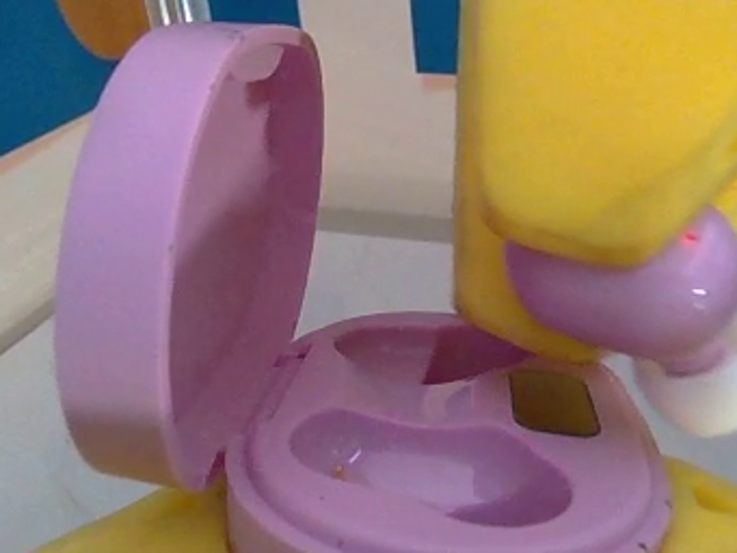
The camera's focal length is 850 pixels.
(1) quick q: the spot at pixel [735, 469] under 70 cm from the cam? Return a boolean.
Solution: true
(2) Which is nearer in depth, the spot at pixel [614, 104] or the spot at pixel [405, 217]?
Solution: The spot at pixel [614, 104], by the look of it.
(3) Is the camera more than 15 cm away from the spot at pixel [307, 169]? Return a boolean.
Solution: false
